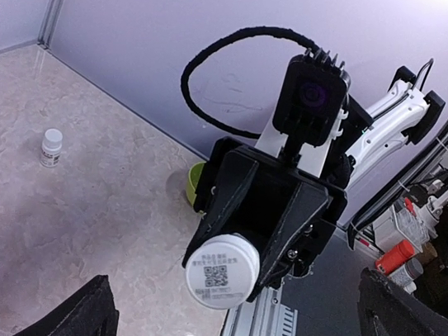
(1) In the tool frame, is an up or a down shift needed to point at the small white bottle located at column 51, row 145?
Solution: In the gripper's own frame, pointing straight at the small white bottle located at column 51, row 145 requires the gripper to move down.
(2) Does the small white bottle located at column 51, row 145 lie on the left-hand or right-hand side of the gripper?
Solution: Going by the photo, left.
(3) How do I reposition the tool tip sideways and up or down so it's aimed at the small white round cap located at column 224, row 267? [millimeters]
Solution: Go 4 millimeters to the left and 5 millimeters up.
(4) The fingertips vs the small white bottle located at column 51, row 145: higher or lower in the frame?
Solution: The fingertips are lower in the frame.
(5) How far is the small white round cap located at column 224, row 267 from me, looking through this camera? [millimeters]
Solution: It's about 99 millimeters away.
